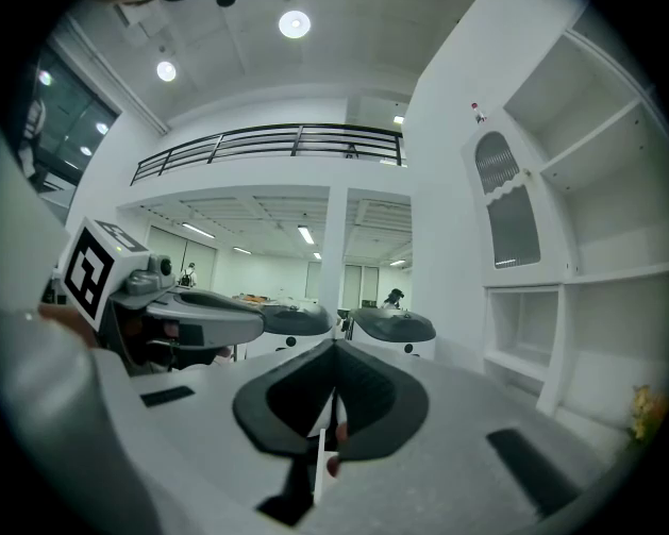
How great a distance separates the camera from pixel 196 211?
120.98 inches

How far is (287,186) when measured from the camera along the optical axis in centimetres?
183.0

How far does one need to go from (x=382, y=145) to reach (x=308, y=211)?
5.856 ft

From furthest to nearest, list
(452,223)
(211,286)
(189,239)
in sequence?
(211,286), (189,239), (452,223)

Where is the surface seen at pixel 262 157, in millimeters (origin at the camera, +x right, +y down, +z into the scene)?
(-990, -1483, 1791)

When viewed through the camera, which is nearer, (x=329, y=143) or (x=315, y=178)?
(x=315, y=178)

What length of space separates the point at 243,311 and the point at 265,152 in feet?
9.422

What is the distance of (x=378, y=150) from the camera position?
206.5 centimetres

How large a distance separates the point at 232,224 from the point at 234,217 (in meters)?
0.654

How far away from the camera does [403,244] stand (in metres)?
4.572

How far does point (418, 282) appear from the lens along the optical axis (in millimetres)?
1500

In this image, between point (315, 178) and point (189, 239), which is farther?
point (189, 239)

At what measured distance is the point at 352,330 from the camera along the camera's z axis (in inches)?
43.03

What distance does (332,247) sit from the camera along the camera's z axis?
1.709 meters

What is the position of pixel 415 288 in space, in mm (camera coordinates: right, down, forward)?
(845, 228, 1564)

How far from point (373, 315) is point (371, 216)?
96.59 inches

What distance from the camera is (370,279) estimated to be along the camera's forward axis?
6.841 meters

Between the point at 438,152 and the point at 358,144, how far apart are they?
1429 millimetres

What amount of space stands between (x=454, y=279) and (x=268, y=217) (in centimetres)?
344.1

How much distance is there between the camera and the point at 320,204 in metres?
2.772

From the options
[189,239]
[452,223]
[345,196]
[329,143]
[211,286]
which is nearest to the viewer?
[452,223]

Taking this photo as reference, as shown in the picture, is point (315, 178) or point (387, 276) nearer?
point (315, 178)

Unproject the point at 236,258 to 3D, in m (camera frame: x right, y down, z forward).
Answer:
(-4.256, -0.341, 6.308)
